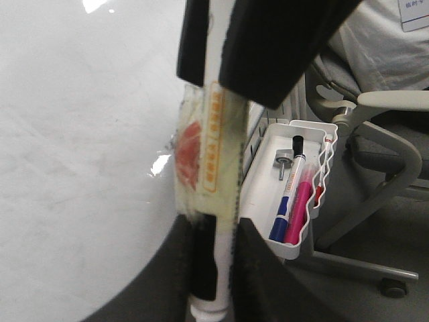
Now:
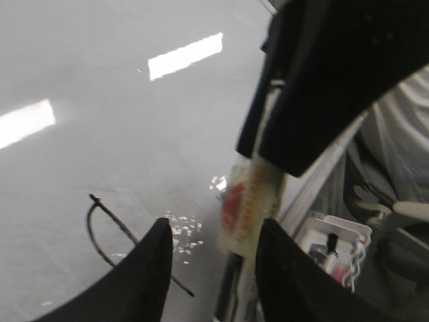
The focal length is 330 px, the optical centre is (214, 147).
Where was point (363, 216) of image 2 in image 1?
[328, 115]
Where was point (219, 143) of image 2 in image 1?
[137, 41]
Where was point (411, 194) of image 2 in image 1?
[375, 85]
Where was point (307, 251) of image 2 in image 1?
[273, 159]
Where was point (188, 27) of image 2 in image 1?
out of view
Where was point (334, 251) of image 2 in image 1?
[301, 154]
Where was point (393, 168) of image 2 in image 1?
[355, 61]
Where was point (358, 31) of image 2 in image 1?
out of view
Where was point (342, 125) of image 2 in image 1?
moved
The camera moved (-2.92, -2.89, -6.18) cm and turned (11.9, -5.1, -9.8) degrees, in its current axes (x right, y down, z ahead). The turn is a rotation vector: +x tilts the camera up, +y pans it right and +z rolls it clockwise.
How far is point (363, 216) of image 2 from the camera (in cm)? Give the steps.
Same point in image 1: (328, 115)
Lens distortion: small
With the camera's turn undone = (328, 115) rotated by (-11.9, 5.1, 9.8) degrees = (361, 207)
Parallax in y = 207 - 216 = -9 px, too small to triangulate
Depth ≈ 77.5 cm
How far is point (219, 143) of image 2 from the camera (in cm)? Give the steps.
Same point in image 1: (137, 41)
Lens distortion: small
With the camera's turn undone = (137, 41) rotated by (-11.9, 5.1, 9.8) degrees = (182, 105)
Parallax in y = 105 - 143 = -38 px
Pixels from centre = 105 - 147 = -42 px
Depth = (focal length · move down - pixels from centre · move ahead) / parallax = (330 · (-2.89) - (-42) · (-6.18)) / (-38) = (-953.7 - 259.56) / (-38) = -1213.26 / (-38) = 31.9 cm
